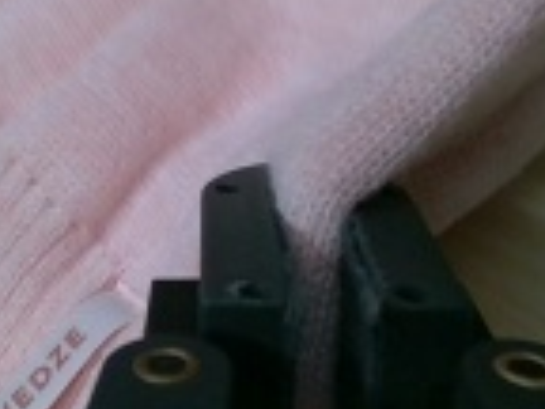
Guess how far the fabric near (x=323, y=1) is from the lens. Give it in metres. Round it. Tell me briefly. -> Roughly 0.16 meters.
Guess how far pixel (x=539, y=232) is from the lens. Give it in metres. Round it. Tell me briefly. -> Roughly 0.15 meters.
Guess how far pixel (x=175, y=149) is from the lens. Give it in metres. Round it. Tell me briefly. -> Roughly 0.15 meters.
